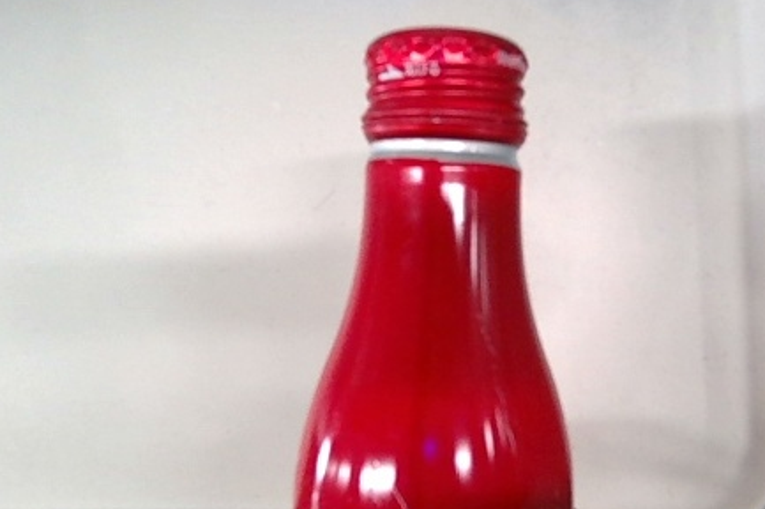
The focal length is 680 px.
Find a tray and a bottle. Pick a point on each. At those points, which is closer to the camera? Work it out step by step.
Tray: pixel (115, 234), depth ~ 24.5 cm
Bottle: pixel (431, 410), depth ~ 10.4 cm
Compare the depths: 10.4 < 24.5
Answer: bottle
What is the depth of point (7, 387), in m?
0.268
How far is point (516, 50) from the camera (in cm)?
11.3
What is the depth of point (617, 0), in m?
0.201
